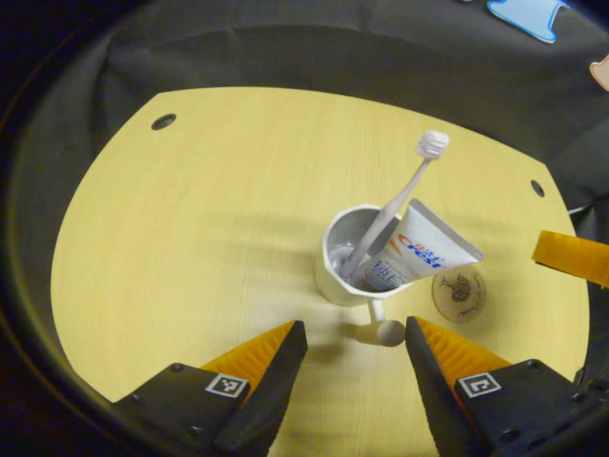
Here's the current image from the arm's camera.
Q: Depth of the desk at pixel column 198, row 214 from the viewer? Tell me briefly.
A: 29.2 centimetres.
Q: Tell me the distance from the camera to the coaster at pixel column 460, row 293. Answer in a sentence.
A: Its depth is about 25.3 centimetres.
Q: Which is the far one, the surface at column 211, row 285 or the surface at column 271, row 212? Answer in a sentence.
A: The surface at column 271, row 212 is the farther one.
Q: Find the distance between the surface at column 372, row 136 and the camera. Tell me briefly.
A: Around 36.3 centimetres.
Q: What depth would a depth sensor at the camera report for the surface at column 459, row 147? Answer in a sentence.
A: It's 36.9 centimetres away.
Q: how far between the desk at pixel column 198, row 214 and the coaster at pixel column 460, row 293
Tell me briefly.
A: Approximately 37.9 centimetres.
